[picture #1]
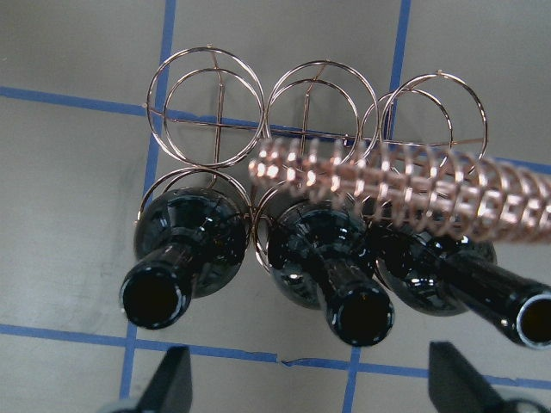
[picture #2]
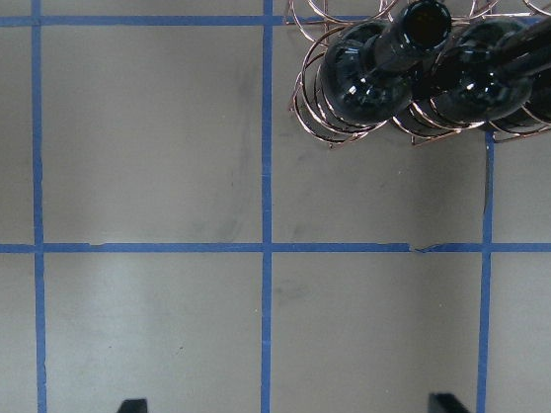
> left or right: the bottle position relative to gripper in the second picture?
Right
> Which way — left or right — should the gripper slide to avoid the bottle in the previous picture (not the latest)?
Right
